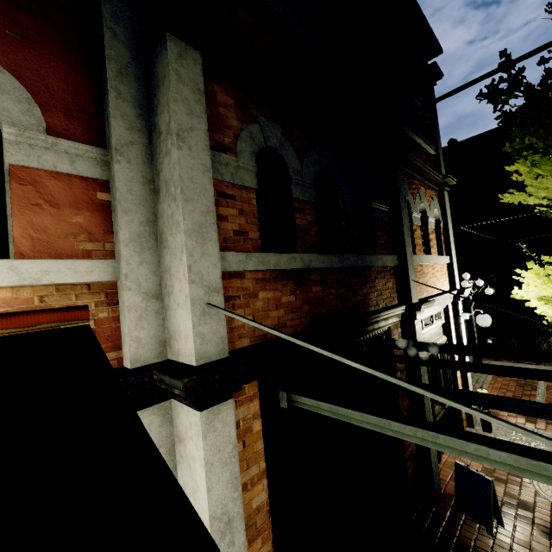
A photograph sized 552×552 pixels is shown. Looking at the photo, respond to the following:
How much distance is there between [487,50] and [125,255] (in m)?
105

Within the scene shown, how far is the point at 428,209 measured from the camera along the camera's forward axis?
6312 mm

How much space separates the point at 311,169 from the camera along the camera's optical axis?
3459mm

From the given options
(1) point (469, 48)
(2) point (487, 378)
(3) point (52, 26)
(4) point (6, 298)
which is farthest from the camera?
(1) point (469, 48)

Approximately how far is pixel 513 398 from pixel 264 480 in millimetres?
2151

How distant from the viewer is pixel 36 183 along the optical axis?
76.3 inches

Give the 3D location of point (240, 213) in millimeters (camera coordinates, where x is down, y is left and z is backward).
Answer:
(-591, 338, -2609)

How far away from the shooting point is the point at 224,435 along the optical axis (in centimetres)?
209

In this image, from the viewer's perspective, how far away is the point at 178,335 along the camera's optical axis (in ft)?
7.06

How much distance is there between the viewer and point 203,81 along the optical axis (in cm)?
227

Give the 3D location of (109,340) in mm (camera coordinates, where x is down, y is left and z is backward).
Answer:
(500, 1299, -2148)

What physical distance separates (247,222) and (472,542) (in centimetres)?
549

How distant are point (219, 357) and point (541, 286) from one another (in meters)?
7.28

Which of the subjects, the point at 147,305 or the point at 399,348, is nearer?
the point at 147,305

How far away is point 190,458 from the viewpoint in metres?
2.11

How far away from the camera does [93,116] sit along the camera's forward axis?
2.23 m

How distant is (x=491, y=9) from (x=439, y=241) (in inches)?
3942

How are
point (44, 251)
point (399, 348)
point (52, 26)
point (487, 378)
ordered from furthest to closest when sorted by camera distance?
point (487, 378)
point (399, 348)
point (52, 26)
point (44, 251)

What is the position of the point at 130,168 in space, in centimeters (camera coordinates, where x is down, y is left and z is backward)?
(-87, 118, -224)

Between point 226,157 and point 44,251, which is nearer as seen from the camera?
point 44,251

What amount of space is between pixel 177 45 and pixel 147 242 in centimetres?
155

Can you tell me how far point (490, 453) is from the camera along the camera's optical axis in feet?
5.06
